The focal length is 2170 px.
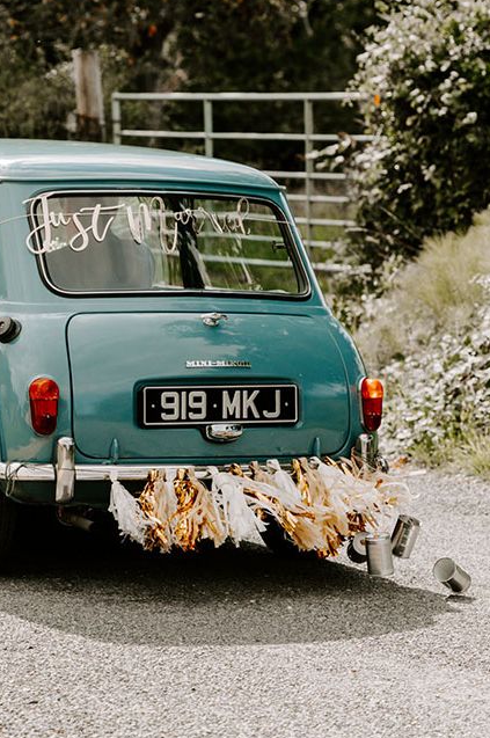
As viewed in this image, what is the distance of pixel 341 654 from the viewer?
313 inches

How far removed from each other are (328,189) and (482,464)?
1286 centimetres

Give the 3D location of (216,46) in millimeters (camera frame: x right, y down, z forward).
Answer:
(-460, -5113, 34455)

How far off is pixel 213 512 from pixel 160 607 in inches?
17.5

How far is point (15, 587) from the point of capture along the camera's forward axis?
9.31 m

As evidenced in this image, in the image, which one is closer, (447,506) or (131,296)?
(131,296)

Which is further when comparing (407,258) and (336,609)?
(407,258)

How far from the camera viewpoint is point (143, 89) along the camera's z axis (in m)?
33.5

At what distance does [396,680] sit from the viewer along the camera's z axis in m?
7.47

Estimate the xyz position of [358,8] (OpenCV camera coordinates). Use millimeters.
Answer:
(2185, -6935, 41761)

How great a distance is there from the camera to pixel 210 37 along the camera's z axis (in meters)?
32.6

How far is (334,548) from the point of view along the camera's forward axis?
9.13 metres

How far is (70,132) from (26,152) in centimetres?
1510

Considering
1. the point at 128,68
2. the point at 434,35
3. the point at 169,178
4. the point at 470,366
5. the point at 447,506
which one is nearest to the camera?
the point at 169,178

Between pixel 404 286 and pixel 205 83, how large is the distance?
23895mm

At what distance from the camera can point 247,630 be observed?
8404 mm

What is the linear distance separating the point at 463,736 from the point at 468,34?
11.2 meters

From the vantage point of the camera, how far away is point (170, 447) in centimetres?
916

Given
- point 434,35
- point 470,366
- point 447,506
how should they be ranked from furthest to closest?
point 434,35, point 470,366, point 447,506

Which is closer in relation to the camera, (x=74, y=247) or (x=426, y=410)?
(x=74, y=247)

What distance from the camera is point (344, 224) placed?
779 inches

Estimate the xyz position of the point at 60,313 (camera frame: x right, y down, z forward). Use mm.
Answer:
(-788, -238, 9285)

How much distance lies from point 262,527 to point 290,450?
0.72m
